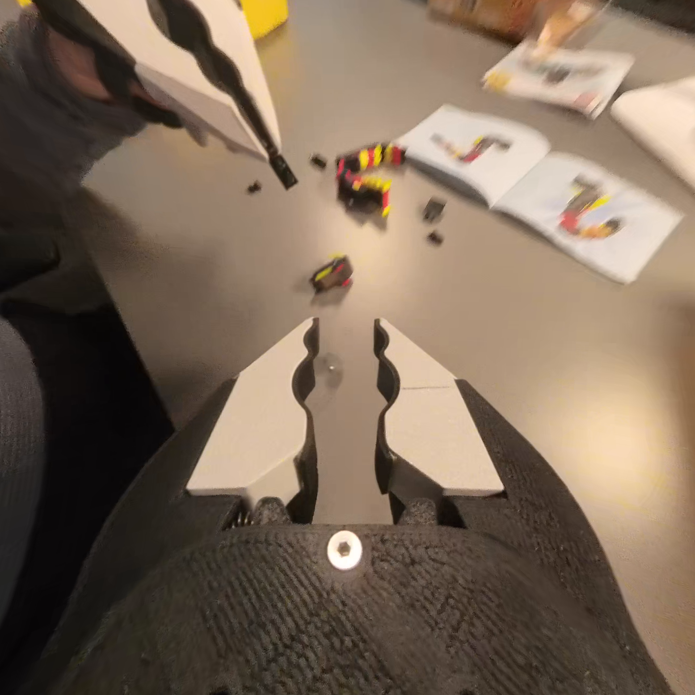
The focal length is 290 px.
point (x=161, y=279) camera depth: 10.7 inches.
closer to camera (point (x=177, y=39) vs point (x=413, y=15)): Point (x=177, y=39).
sensor-to-point (x=673, y=84) distance: 13.7 inches.
